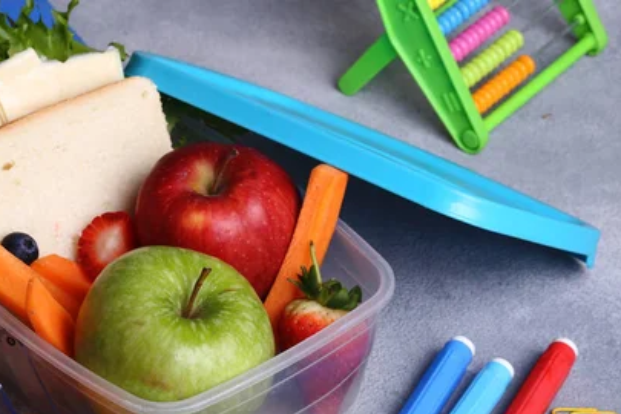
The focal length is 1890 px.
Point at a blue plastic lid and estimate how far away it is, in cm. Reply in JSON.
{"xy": [370, 158], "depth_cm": 74.5}
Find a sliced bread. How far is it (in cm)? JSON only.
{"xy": [55, 166], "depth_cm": 74.4}
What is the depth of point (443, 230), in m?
0.85
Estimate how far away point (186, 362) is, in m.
0.67
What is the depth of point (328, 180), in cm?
74.2
